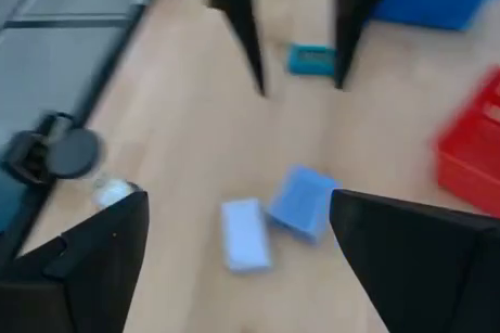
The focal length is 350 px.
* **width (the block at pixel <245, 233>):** 37 millimeters
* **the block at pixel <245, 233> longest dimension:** 64 millimeters
